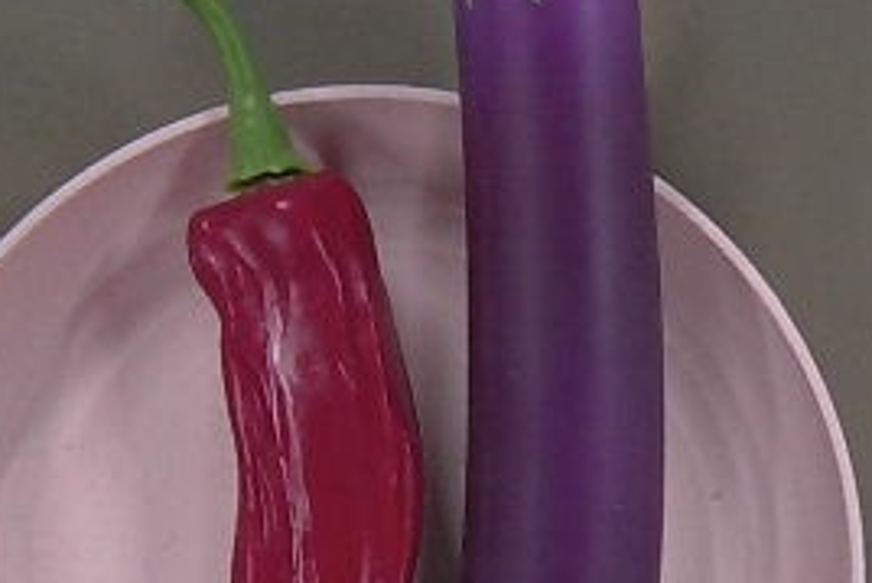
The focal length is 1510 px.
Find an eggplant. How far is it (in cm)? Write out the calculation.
Position in the image: (561, 252)
Endpoints: (470, 337), (662, 340)
Apparent span = sqrt((662 - 470)^2 + (340 - 337)^2) = 192 px
Physical span: about 3.6 cm
Depth = focal length * physical span / apparent span = 1510 * 3.6 / 192 = 28.3 cm
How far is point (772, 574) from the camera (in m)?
0.329
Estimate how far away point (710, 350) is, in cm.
32.9
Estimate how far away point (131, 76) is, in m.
0.335
